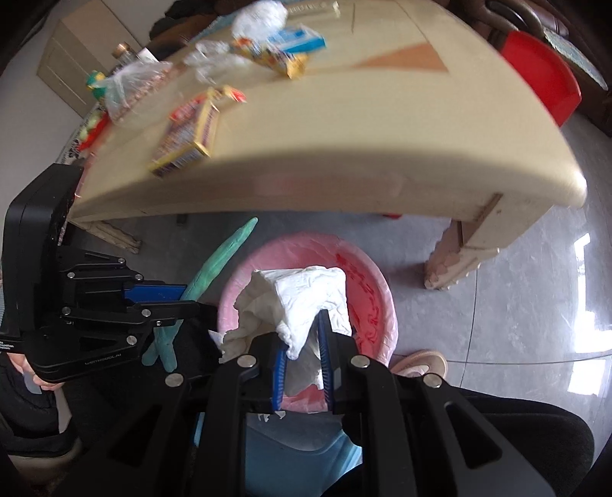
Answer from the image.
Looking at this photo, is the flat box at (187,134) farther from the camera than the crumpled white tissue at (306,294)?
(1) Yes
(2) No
1
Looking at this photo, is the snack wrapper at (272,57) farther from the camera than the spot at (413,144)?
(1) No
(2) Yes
2
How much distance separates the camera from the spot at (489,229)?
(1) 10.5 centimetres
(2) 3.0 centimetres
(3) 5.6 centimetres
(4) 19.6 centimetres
4
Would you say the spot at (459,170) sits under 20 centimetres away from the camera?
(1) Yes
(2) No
1
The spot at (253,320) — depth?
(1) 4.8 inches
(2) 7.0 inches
1
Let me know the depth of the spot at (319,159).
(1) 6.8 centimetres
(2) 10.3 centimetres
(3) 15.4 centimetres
3
